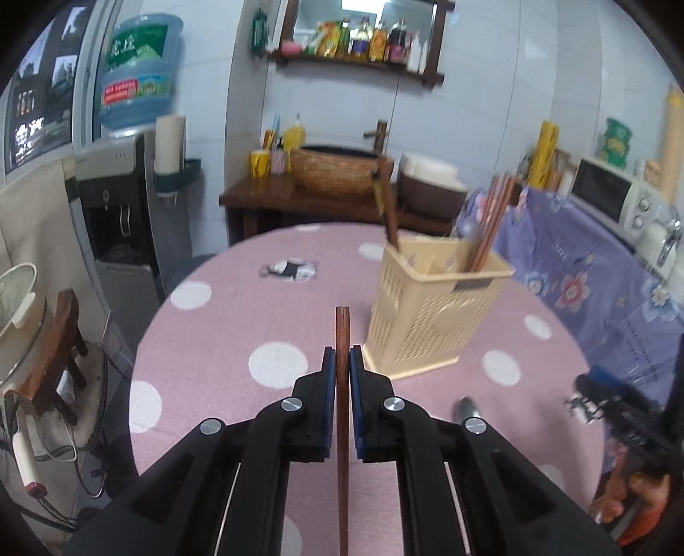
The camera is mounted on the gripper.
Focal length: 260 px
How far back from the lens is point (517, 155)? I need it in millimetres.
1046 mm.
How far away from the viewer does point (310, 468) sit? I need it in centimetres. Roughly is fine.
20 cm.
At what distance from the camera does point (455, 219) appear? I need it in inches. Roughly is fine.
33 in.
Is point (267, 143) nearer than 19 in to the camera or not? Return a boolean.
False
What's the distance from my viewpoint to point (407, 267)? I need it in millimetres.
214 mm.
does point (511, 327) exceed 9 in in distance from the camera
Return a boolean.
True
